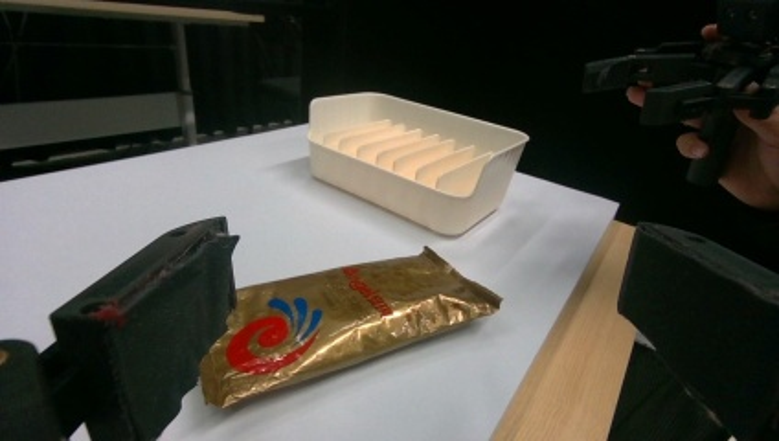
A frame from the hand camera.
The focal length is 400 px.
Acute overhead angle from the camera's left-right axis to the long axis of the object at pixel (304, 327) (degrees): 31 deg
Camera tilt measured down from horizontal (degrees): 27 deg
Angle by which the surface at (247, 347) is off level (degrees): 1 deg
